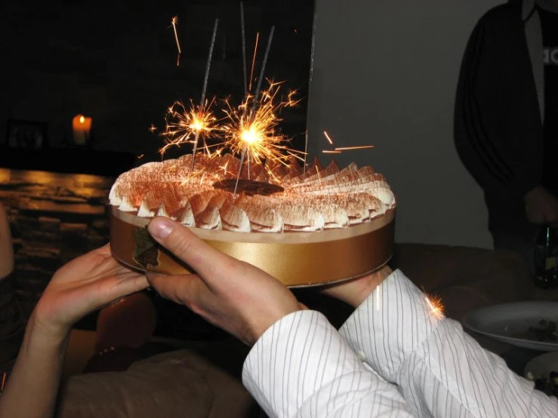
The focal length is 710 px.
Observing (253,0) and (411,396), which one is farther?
(253,0)

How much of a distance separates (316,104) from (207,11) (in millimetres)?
729

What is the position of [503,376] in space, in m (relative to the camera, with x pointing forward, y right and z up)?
(0.92, 0.29, -0.22)

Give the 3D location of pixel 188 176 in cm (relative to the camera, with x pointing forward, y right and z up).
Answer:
(101, -13, 5)

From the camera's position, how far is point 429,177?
3572 mm

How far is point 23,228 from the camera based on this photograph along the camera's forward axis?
3.47 meters

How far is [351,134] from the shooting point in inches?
142

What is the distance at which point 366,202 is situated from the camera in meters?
0.92

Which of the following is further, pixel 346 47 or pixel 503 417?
pixel 346 47

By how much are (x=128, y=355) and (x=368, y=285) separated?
109 centimetres

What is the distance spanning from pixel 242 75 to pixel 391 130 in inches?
32.7

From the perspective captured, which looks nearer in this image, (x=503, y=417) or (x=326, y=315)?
(x=503, y=417)

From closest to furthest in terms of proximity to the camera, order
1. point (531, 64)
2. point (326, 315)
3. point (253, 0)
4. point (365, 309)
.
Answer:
point (365, 309)
point (326, 315)
point (531, 64)
point (253, 0)

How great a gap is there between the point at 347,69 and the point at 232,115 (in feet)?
2.12

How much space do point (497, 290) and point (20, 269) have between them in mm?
2528

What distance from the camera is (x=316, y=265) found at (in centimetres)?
83

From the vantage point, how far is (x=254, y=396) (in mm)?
797

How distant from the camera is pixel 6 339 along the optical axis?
1351 mm

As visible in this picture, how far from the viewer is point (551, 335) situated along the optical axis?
1.41 m

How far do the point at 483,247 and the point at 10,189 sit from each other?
2368 mm

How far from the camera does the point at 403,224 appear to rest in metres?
3.65

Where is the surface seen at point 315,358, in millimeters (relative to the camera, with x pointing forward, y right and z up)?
(748, 38, -159)

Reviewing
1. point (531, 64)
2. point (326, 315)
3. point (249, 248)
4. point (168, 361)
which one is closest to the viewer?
point (249, 248)
